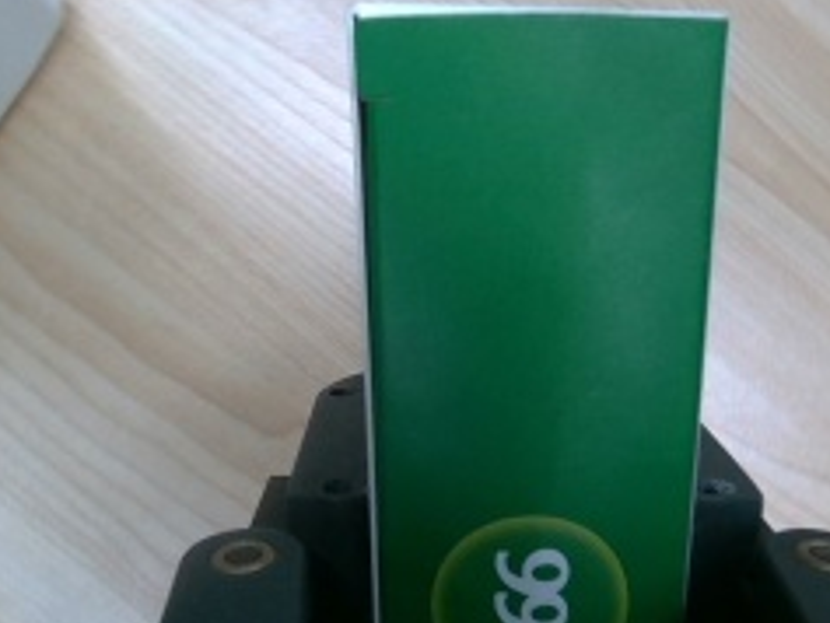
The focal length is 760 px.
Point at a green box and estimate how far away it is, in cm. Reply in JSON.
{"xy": [541, 110], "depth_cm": 6.2}
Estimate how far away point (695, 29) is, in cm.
6.0
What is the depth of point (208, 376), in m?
0.24
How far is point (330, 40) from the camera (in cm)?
23.6
